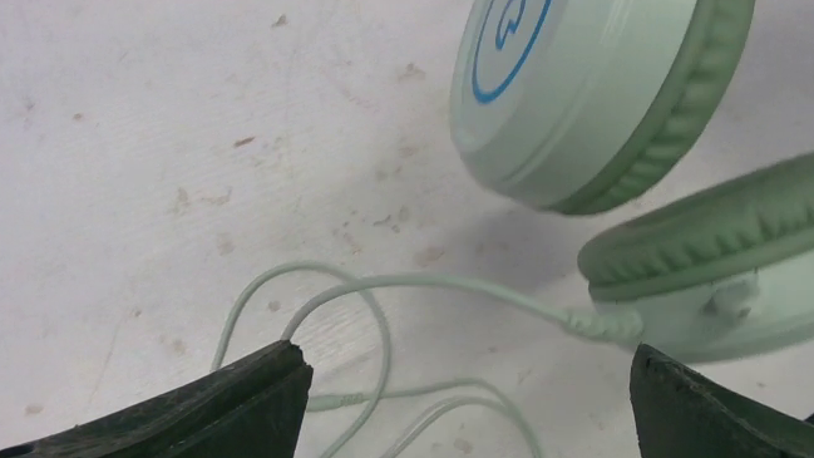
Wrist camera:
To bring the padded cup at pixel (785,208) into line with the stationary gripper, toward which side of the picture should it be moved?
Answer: left
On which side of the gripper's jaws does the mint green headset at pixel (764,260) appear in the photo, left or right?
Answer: right
